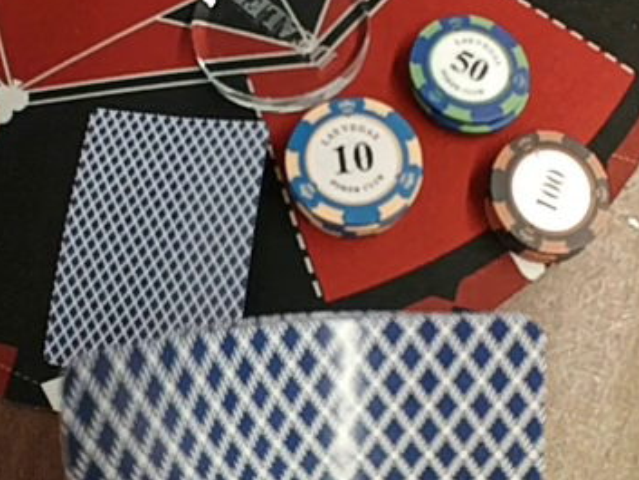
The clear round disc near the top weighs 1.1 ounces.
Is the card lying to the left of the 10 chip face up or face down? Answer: Face down.
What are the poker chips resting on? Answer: A red and black patterned surface.
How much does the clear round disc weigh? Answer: The clear round disc weighs 1.1 ounces.
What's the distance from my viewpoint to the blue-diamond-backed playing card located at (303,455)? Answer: 5.9 centimeters.
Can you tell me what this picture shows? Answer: It shows blue-and-white patterned playing cards, poker chips marked 10, 50 and 100, and a clear round disc on and above a red and black surface.
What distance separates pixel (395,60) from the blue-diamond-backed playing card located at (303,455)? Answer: 16.4 centimeters.
